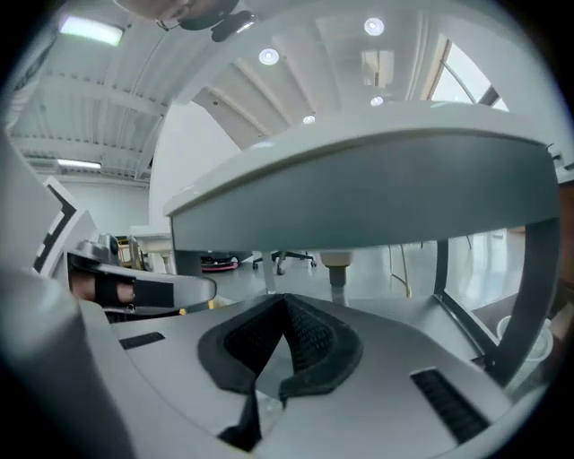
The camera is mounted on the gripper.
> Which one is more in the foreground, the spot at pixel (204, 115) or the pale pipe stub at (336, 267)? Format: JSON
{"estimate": "pale pipe stub at (336, 267)"}
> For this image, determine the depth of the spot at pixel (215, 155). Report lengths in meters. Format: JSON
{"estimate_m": 2.803}
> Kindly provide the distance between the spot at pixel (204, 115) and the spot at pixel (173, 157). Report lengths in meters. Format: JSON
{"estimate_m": 2.352}
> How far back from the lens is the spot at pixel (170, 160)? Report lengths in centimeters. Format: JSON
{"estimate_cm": 124.2}
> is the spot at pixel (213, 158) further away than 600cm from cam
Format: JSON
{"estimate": false}
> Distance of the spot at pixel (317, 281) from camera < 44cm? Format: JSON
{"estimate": false}
